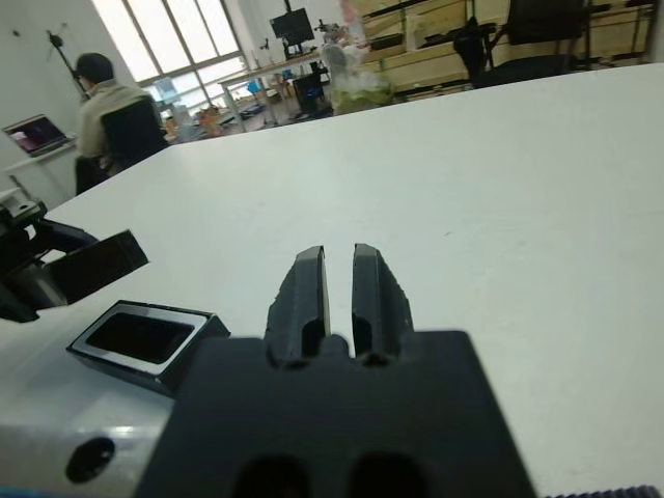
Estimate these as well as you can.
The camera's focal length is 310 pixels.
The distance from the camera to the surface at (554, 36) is 5 feet.
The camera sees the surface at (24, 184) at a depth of 8 feet.
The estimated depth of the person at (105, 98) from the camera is 6 feet.
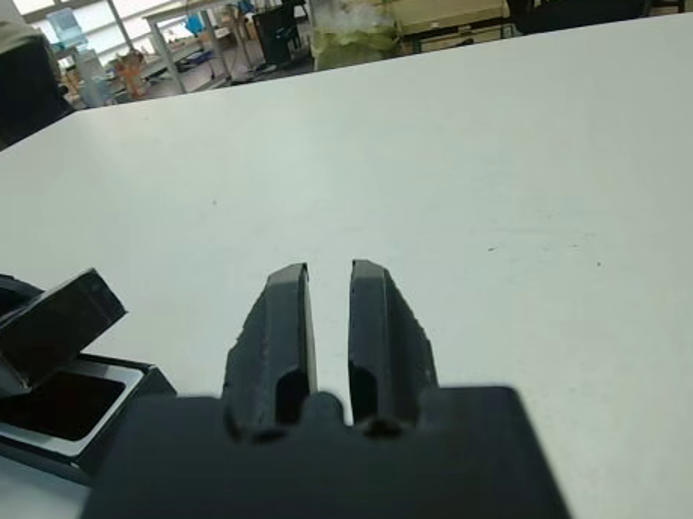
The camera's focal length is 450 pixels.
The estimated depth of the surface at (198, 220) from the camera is 1 foot.
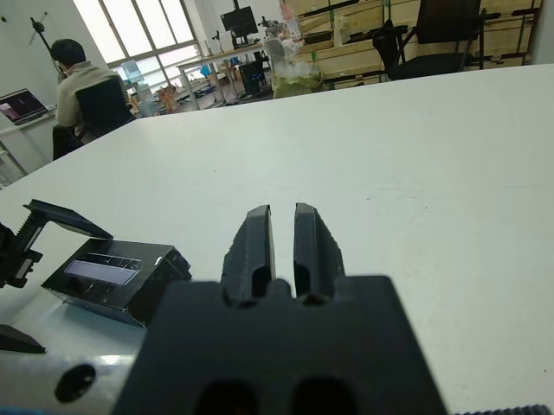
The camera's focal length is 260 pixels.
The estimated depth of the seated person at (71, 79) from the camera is 6 feet.
